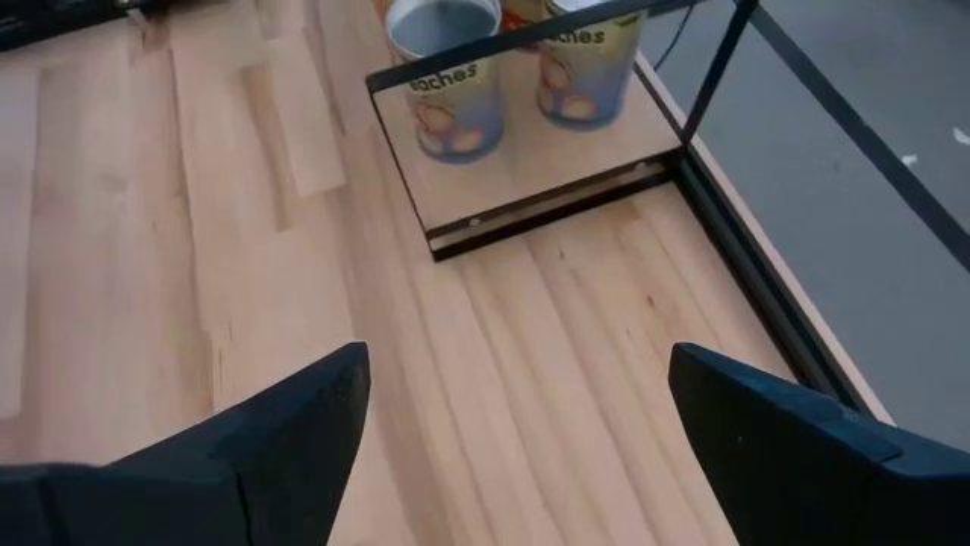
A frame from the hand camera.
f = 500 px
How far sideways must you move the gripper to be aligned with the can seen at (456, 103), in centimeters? 2.5 cm left
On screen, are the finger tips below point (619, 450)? no
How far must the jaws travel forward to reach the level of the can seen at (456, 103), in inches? 9.1 in
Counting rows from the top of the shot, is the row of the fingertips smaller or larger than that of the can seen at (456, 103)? larger
